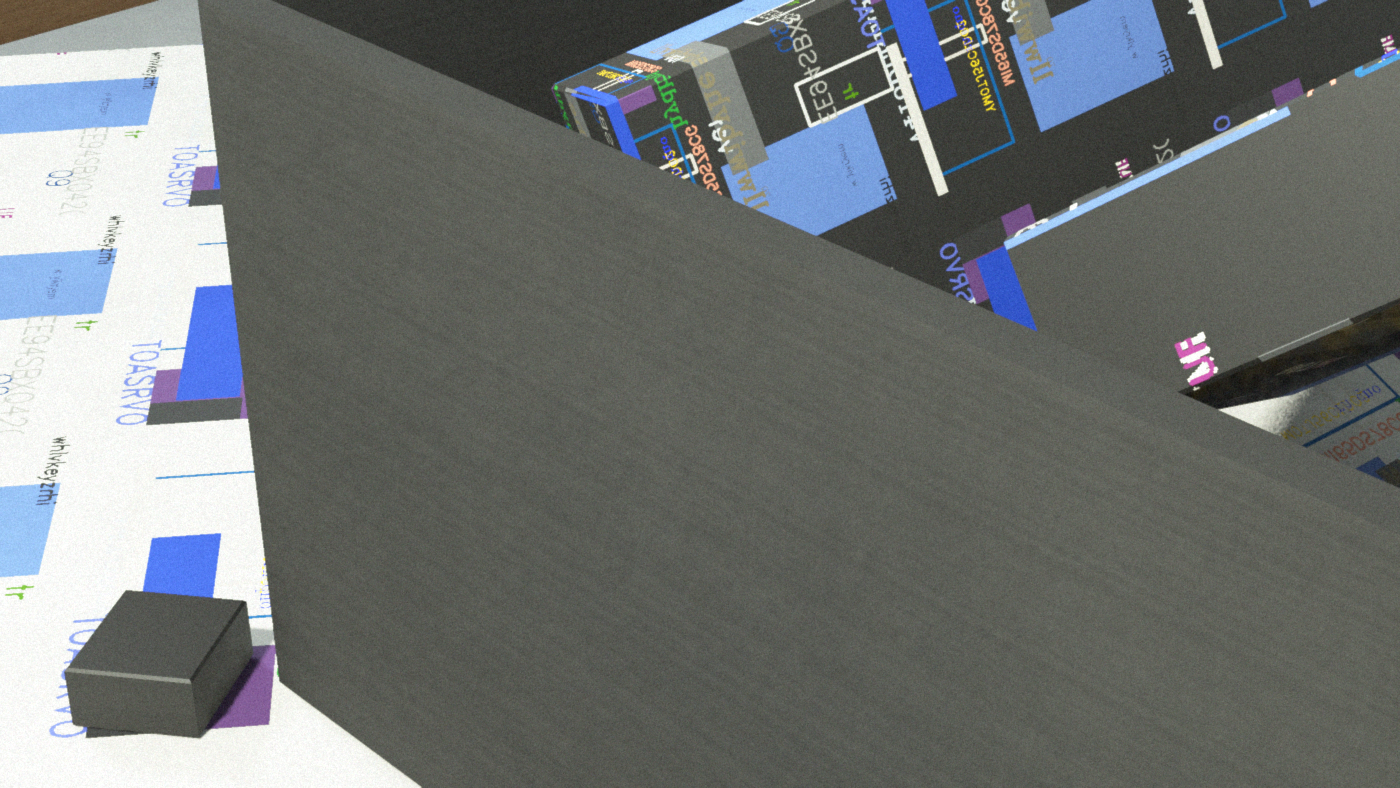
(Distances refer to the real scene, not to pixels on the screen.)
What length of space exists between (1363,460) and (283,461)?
0.234 m

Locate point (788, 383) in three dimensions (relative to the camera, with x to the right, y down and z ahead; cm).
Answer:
(1.5, -0.2, 46.0)

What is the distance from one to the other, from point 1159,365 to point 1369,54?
128 millimetres

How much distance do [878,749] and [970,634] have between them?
4.0 centimetres

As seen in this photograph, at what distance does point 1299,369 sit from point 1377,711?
0.384 ft

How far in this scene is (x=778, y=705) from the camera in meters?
0.494

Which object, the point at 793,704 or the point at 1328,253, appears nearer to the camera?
the point at 1328,253

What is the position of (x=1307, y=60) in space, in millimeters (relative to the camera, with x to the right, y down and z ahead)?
(121, -66, 548)

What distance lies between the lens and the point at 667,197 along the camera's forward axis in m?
0.474

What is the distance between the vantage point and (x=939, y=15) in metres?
0.521

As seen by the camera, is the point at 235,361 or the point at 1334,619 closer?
the point at 1334,619

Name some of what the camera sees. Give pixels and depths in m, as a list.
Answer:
- block (159, 663): 0.636 m

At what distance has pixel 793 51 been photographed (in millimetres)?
513

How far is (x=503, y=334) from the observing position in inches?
20.66

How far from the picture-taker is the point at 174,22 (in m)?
3.388

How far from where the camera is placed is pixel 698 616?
0.504m

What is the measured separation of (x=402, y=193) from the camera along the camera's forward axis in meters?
0.537

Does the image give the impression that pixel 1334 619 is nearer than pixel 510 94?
Yes
